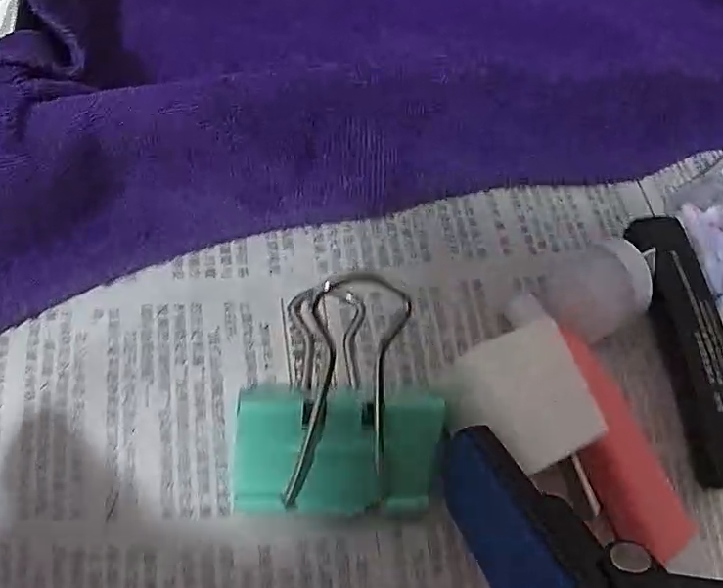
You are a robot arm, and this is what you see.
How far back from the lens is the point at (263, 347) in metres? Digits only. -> 0.139
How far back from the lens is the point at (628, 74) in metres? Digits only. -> 0.154
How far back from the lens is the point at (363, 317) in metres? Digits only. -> 0.147
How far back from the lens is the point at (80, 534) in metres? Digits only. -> 0.110
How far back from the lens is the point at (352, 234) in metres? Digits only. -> 0.157
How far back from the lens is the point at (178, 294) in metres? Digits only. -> 0.141
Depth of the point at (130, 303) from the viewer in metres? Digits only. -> 0.137
